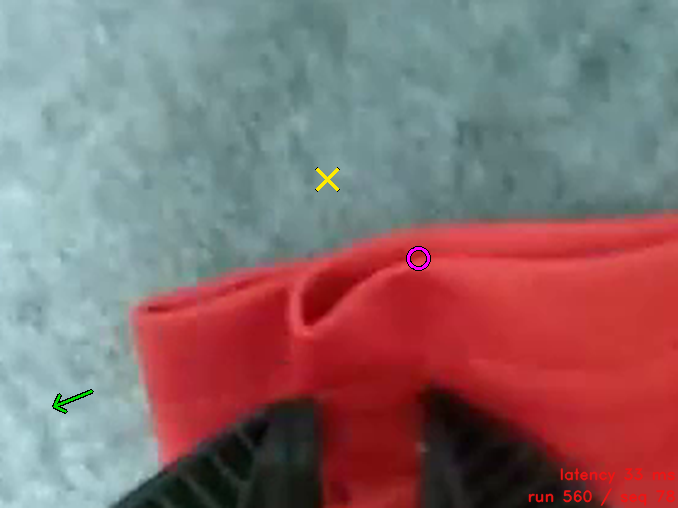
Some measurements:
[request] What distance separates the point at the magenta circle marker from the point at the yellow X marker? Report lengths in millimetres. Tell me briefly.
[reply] Close to 14 mm.
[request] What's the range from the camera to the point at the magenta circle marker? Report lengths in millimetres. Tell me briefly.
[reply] About 116 mm.
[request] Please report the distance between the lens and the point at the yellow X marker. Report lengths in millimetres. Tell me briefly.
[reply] Somewhere near 120 mm.
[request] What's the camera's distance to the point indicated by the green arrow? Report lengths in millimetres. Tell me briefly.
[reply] Approximately 127 mm.
